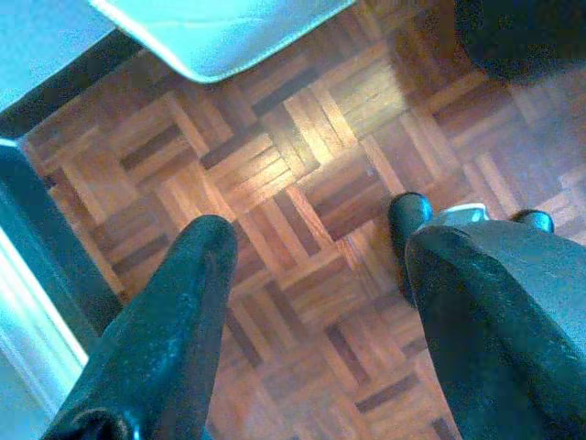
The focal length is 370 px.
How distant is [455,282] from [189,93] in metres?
0.648

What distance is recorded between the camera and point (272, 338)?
667mm

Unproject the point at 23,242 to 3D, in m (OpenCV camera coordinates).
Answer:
(-0.420, 0.033, 0.559)

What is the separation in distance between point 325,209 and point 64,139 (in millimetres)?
498

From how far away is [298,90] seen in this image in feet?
2.029

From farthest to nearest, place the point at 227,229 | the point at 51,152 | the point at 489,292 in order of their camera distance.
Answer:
the point at 51,152, the point at 227,229, the point at 489,292

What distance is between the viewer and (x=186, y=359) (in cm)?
5.8

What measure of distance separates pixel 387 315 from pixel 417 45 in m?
0.456

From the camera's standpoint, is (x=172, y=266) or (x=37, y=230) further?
(x=37, y=230)

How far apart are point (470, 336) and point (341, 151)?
0.576m

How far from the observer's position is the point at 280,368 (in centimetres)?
66.9

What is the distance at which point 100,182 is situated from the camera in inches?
26.65

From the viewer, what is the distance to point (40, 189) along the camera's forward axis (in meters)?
0.650

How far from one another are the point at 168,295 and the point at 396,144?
0.599m

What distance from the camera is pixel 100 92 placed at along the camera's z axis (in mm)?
650

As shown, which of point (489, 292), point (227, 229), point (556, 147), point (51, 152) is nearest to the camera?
point (489, 292)

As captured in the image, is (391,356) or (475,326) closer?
(475,326)

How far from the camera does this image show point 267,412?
2.250 ft

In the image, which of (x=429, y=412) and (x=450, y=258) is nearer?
(x=450, y=258)

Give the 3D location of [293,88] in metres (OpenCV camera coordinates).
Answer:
(-0.004, -0.224, 0.619)

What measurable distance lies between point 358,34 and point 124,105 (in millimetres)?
424

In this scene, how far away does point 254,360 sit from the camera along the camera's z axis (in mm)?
675

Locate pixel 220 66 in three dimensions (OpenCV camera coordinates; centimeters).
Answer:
(-12.0, -24.5, 57.8)
